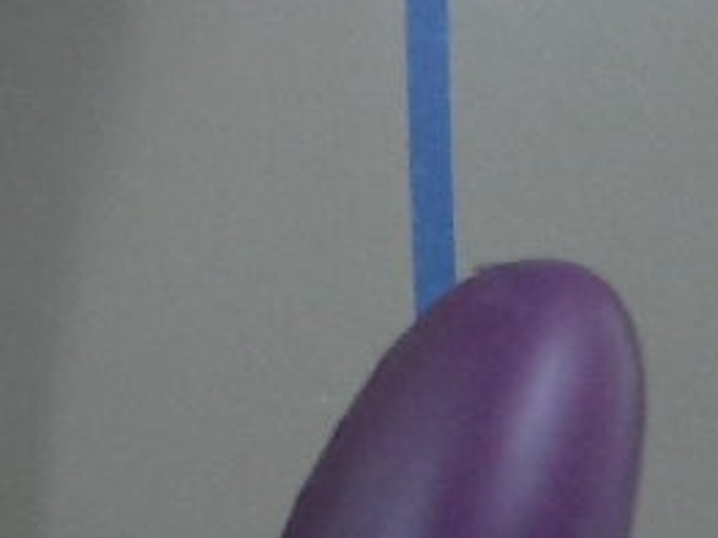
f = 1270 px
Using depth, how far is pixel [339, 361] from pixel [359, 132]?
Pixel [339, 361] and pixel [359, 132] are 51 mm apart.
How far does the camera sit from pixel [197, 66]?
By my estimate, pixel [197, 66] is 277 mm from the camera.
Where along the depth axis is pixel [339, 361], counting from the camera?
Looking through the camera, pixel [339, 361] is about 280 mm away.
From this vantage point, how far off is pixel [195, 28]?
The range from the camera to pixel [195, 28] is 277 mm.
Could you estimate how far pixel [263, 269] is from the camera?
The distance between the lens and pixel [263, 269] is 278 mm.
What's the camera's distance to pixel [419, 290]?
Pixel [419, 290] appears at a camera distance of 284 mm.
